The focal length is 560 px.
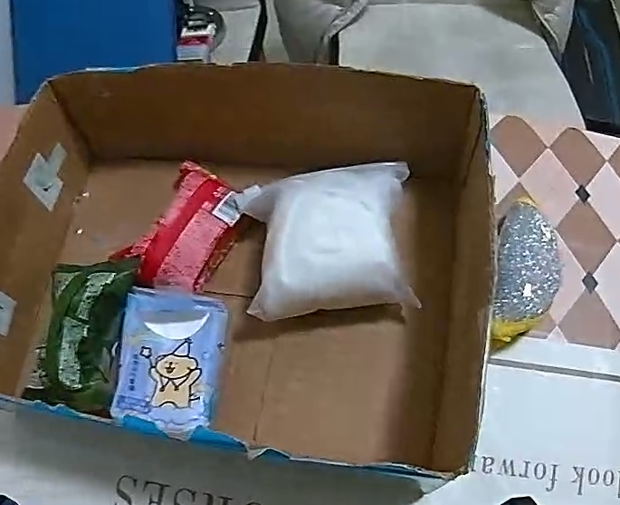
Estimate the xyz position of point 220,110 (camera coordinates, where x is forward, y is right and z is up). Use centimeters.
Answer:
(43.5, -7.0, 11.5)

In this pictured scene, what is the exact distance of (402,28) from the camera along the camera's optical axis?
1.004 metres

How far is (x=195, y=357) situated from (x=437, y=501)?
0.197 m

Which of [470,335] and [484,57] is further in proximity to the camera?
[484,57]

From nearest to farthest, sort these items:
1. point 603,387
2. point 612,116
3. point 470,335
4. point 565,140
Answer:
point 470,335 < point 603,387 < point 565,140 < point 612,116

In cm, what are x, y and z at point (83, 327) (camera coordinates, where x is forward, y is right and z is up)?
(37.3, -16.1, -5.1)

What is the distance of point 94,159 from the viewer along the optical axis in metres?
0.499

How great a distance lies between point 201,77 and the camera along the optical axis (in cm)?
40.6

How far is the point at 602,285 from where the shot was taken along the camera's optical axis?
417mm

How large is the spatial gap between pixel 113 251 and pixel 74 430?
0.503 ft

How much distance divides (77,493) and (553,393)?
1.212ft

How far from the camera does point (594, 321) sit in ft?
1.324

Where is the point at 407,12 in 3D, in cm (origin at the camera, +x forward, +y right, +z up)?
(102.5, 19.8, 48.0)

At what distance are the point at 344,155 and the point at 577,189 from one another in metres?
0.213

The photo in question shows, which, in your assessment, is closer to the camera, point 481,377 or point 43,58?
point 481,377

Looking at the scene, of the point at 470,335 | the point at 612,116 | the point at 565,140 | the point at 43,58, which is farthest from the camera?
the point at 612,116

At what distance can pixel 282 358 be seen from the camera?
40.0 cm

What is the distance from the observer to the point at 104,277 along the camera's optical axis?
39.0 centimetres

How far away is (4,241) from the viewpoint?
38.9 cm

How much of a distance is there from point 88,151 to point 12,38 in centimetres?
64.0

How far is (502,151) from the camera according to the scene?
482 mm

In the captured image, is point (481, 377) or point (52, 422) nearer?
point (481, 377)

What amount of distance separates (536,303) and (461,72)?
26.56 inches
